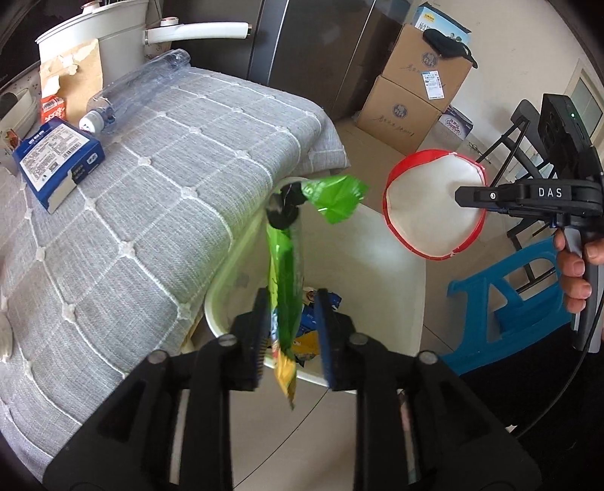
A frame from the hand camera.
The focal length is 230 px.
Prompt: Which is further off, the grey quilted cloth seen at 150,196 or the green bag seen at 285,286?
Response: the grey quilted cloth

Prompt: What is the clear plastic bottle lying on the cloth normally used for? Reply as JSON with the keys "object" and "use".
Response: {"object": "clear plastic bottle", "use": "holding drinks or other liquids"}

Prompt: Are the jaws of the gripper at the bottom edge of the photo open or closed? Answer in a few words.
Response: Open, with a gap between them.

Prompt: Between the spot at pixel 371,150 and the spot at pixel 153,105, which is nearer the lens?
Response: the spot at pixel 153,105

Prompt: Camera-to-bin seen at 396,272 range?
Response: 0.319 metres

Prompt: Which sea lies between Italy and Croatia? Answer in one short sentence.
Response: The Adriatic Sea lies between Italy and Croatia.

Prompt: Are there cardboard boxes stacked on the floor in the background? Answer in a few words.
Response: Yes, there are.

